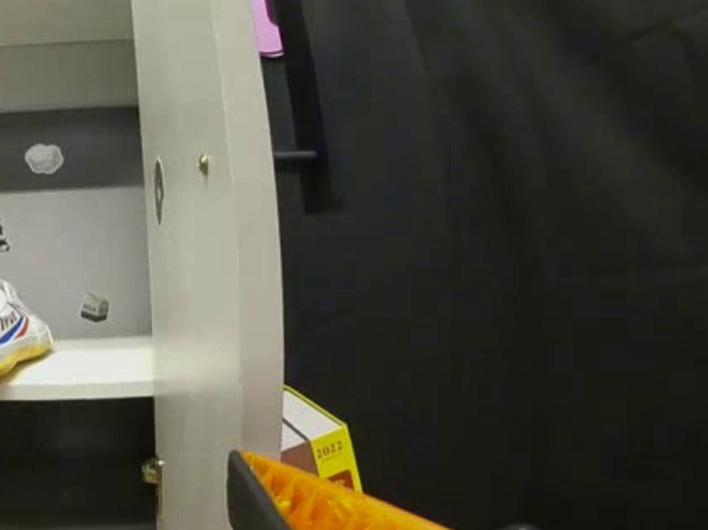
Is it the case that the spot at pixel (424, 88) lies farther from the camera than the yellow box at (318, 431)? Yes.
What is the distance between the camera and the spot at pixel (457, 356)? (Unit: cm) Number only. 105.2
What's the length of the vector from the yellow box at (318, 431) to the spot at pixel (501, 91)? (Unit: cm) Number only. 75.4
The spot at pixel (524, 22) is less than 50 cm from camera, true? No.
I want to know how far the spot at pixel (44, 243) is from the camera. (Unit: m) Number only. 0.601
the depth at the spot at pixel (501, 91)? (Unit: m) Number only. 0.944
